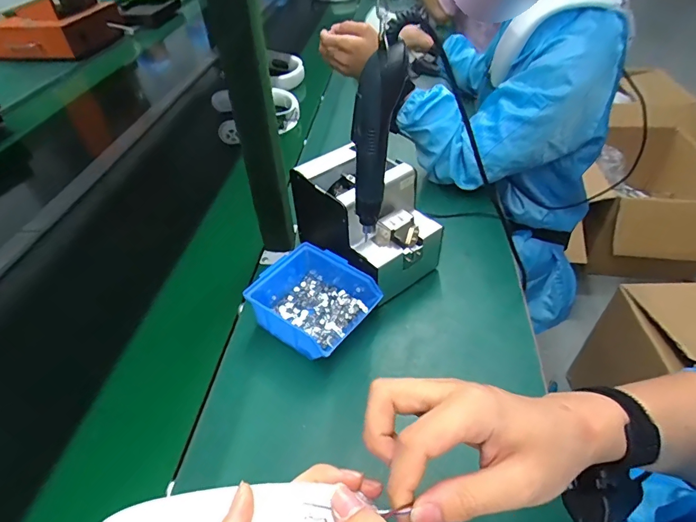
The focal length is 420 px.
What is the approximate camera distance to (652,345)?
47.50 inches

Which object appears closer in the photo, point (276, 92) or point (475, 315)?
point (475, 315)

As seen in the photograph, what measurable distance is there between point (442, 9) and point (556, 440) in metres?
1.983

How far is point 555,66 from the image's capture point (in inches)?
27.94

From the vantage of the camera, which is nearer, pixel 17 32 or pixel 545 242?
pixel 545 242

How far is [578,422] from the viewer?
0.284 m

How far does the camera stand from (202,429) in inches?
19.24

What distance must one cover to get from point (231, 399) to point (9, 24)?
1.847m

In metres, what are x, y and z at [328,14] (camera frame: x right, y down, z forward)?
(-0.100, -1.281, 2.195)

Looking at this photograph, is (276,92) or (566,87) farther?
(276,92)

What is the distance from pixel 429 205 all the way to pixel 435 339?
0.416 metres

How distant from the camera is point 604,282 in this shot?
190.6 centimetres

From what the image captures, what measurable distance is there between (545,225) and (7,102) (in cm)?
201.4

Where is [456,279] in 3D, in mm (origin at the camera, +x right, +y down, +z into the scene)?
(168, 29, 659)

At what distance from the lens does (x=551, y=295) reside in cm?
107.2

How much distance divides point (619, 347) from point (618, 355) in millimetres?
37

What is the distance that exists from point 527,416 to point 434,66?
1145mm

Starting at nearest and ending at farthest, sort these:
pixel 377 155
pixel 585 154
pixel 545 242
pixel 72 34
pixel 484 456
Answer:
pixel 484 456 < pixel 377 155 < pixel 585 154 < pixel 545 242 < pixel 72 34

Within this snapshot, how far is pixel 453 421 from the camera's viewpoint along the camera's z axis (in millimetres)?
246

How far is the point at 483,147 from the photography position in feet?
2.448

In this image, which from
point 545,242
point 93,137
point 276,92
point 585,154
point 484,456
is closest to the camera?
point 484,456

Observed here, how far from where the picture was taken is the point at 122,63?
1.848 metres

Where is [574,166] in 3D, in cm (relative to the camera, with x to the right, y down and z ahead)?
(45.2, -18.9, 84.7)
